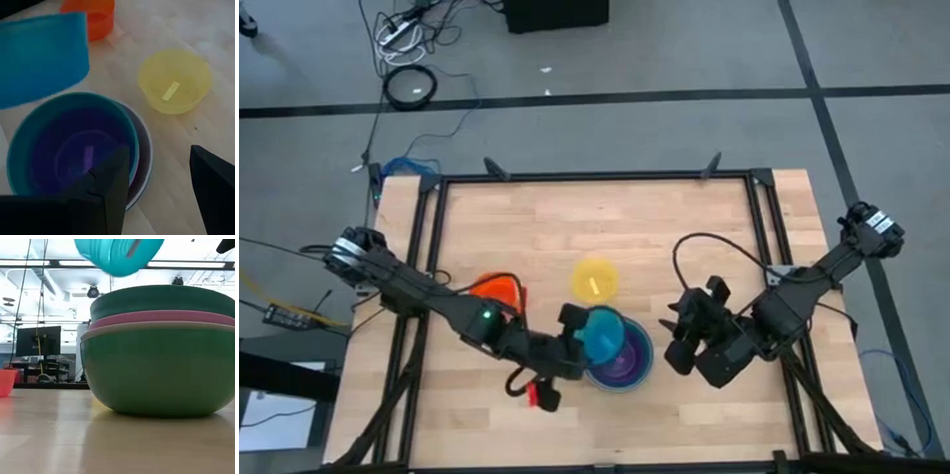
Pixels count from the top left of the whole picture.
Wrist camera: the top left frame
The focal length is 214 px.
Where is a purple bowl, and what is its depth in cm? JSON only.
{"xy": [76, 153], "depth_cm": 29.6}
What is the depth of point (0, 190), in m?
0.326
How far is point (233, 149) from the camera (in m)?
0.332
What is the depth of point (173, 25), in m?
0.467
